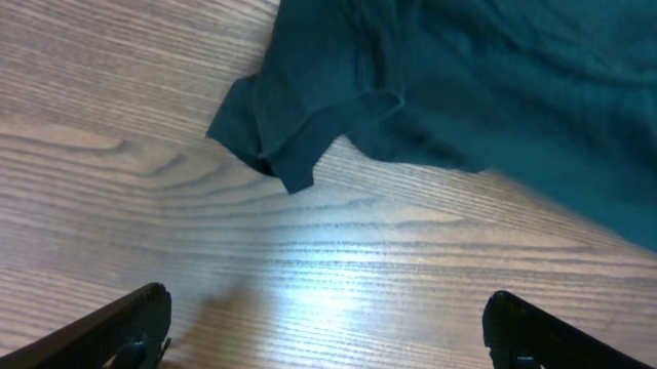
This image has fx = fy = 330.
the cloth at (x=466, y=85) lateral side: Right
up-down alignment to the cloth at (x=466, y=85), tool frame: Up 34mm
the cloth at (x=466, y=85) camera range: 223mm
